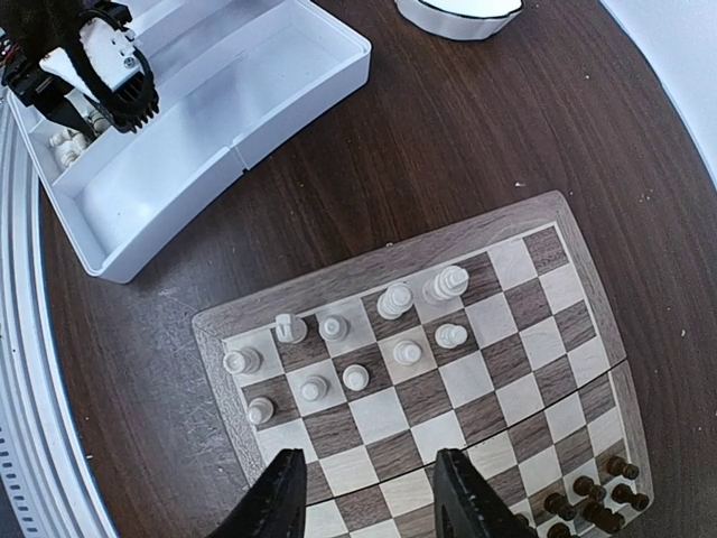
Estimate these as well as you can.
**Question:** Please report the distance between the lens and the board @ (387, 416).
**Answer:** 22.6 cm

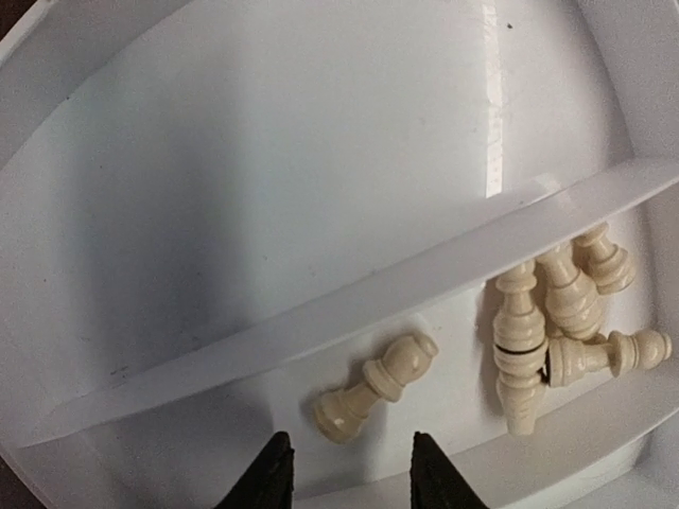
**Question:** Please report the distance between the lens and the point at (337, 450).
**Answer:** 11.9 cm

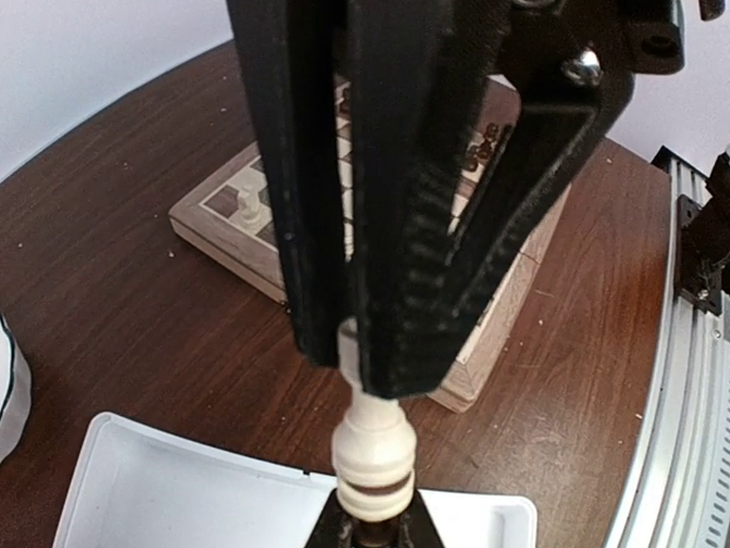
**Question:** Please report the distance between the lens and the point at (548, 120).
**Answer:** 6.8 cm

